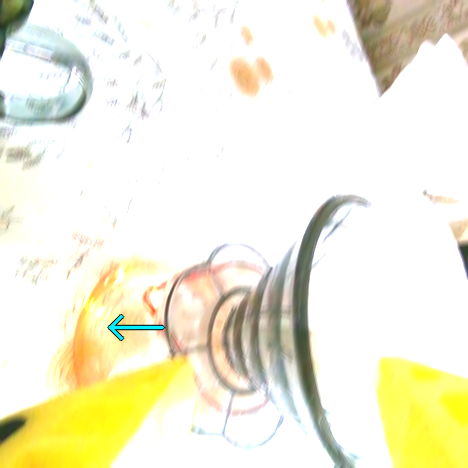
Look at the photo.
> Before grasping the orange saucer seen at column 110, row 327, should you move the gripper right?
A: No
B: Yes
A
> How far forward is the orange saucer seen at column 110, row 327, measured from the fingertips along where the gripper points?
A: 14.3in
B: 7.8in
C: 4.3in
C
